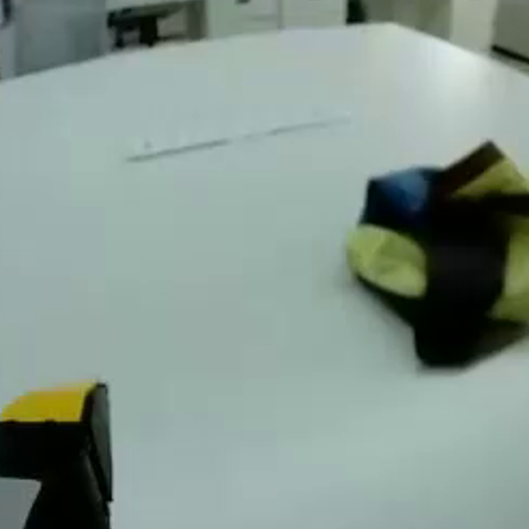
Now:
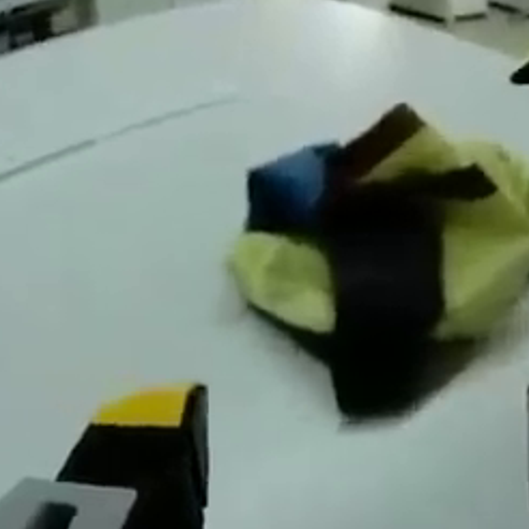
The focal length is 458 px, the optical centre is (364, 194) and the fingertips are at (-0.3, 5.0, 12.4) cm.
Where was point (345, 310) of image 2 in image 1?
[432, 284]
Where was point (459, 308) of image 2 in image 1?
[513, 296]
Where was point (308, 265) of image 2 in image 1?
[408, 251]
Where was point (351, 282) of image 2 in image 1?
[438, 266]
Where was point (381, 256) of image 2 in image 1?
[461, 250]
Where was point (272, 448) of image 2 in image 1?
[363, 380]
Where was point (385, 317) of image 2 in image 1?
[459, 294]
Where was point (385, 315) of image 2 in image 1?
[459, 292]
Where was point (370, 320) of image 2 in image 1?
[447, 295]
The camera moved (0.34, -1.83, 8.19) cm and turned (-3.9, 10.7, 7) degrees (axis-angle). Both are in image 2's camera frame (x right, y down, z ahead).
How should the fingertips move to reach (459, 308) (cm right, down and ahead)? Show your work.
Match in image 1: (513, 296)
Lens distortion: small
Without the rotation = (513, 296) rotated by (3.9, -10.7, -7) degrees = (431, 247)
Parallax in y = 247 - 308 = -61 px
Pixels from centre = 247 - 194 = 53 px
Depth = (focal length * move down - pixels from centre * move ahead) / parallax = (458 * (-1.83) - 53 * 8.19) / (-61) = (-838.14 - 434.07) / (-61) = -1272.21 / (-61) = 20.9 cm
Right of the camera: about 4.5 cm
Down from the camera: about 5.4 cm
Offset = (right, down, depth) - fingertips = (4.5, 5.4, 20.9) - (-0.3, 5.0, 12.4) = (4.8, 0.4, 8.5) cm
Between the fingers? no
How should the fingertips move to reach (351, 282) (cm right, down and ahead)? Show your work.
Match in image 1: (438, 266)
Lens distortion: small
Without the rotation = (438, 266) rotated by (3.9, -10.7, -7) degrees = (358, 229)
Parallax in y = 229 - 282 = -53 px
Pixels from centre = 229 - 194 = 35 px
Depth = (focal length * move down - pixels from centre * move ahead) / parallax = (458 * (-1.83) - 35 * 8.19) / (-53) = (-838.14 - 286.65) / (-53) = -1124.79 / (-53) = 21.2 cm
Right of the camera = (x - centre x) * depth / focal length = (351 - 364) * 21.2 / 458 = -0.6 cm
Down from the camera = (y - centre y) * depth / focal length = (282 - 194) * 21.2 / 458 = 4.1 cm
Offset = (right, down, depth) - fingertips = (-0.6, 4.1, 21.2) - (-0.3, 5.0, 12.4) = (-0.3, -0.9, 8.8) cm
Between the fingers? no
